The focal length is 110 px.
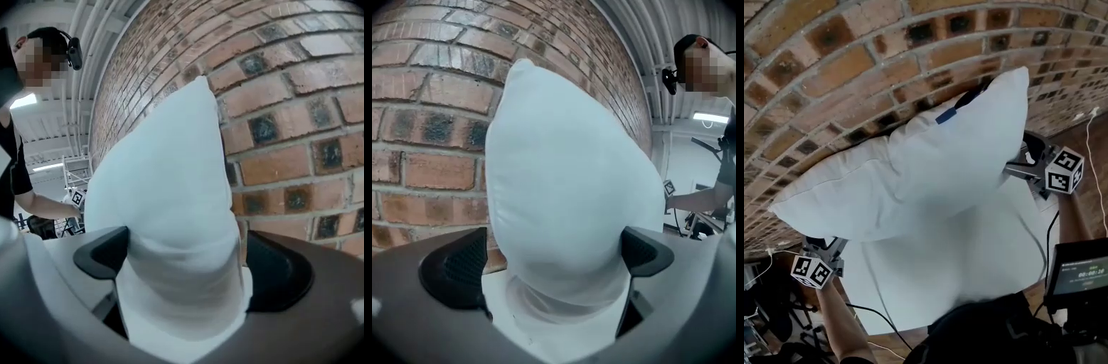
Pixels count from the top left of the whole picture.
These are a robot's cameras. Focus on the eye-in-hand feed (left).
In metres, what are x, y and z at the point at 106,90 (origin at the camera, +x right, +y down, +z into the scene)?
(-0.657, -0.780, 0.643)

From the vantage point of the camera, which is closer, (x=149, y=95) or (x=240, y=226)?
(x=240, y=226)

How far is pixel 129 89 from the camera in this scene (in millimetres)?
370

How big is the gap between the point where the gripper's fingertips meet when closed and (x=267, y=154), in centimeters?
16.8

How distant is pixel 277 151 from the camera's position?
0.414 feet

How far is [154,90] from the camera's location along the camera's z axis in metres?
0.27

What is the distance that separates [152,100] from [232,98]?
0.834 feet

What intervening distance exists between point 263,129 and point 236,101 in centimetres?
6.8

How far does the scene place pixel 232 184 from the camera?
0.621 feet

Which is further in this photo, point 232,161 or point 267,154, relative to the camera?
point 232,161

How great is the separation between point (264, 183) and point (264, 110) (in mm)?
117

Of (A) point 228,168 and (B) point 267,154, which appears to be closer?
(B) point 267,154

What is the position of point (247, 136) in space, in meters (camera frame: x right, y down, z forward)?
(0.108, -0.074, 0.152)

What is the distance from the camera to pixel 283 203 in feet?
0.44

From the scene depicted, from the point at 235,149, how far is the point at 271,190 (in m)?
0.09

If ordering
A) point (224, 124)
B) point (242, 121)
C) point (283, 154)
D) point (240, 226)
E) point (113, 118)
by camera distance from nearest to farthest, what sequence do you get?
point (283, 154)
point (242, 121)
point (224, 124)
point (240, 226)
point (113, 118)

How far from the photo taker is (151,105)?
0.29 m

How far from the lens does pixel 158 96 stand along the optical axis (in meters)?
0.26

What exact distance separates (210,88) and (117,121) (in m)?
0.58

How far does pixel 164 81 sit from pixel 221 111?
0.703ft

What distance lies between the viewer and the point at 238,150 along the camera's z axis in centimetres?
16.9

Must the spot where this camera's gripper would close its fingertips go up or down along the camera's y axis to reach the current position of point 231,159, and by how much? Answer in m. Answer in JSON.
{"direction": "up", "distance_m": 0.090}

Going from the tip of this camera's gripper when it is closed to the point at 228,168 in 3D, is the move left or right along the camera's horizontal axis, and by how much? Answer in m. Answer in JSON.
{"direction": "right", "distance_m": 0.089}

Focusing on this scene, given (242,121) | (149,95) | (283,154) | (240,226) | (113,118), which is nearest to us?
(283,154)

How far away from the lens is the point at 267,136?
13.2cm

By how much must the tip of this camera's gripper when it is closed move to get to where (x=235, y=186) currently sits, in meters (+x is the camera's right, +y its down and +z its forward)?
(0.103, -0.041, 0.079)

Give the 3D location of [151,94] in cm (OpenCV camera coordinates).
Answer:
(-9.9, -28.1, 28.0)
